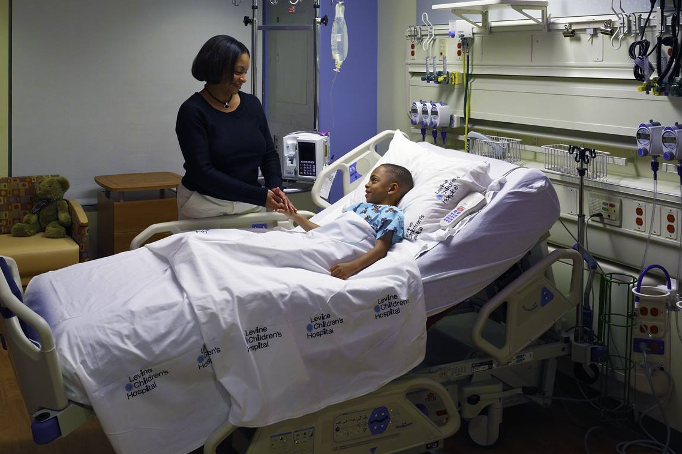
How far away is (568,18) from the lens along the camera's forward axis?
355 centimetres

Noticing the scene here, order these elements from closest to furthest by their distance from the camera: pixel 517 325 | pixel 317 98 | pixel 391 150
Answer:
pixel 517 325
pixel 391 150
pixel 317 98

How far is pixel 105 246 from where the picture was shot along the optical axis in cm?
552

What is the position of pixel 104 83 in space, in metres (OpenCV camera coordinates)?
(-1.56, -0.95, 5.56)

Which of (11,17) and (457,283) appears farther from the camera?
(11,17)

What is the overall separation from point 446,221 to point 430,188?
323 millimetres

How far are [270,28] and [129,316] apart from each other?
2773mm

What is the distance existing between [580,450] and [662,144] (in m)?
1.22

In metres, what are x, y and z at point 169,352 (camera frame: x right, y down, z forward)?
(-0.51, 0.38, 2.53)

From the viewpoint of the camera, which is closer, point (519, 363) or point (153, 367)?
point (153, 367)

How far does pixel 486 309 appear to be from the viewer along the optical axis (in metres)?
2.96

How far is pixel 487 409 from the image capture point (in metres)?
3.27

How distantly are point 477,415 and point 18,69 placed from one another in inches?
145

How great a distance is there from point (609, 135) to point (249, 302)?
1.73 metres

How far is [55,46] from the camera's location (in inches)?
212

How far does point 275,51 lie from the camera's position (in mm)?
5754

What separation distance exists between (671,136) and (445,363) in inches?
46.5

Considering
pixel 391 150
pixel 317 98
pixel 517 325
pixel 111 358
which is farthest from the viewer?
pixel 317 98

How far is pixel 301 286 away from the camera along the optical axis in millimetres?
2678

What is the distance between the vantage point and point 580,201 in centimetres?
344

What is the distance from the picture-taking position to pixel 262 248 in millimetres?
2911

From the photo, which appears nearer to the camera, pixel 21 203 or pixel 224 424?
pixel 224 424

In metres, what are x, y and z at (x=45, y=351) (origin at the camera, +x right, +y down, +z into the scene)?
(-0.83, 0.35, 2.38)
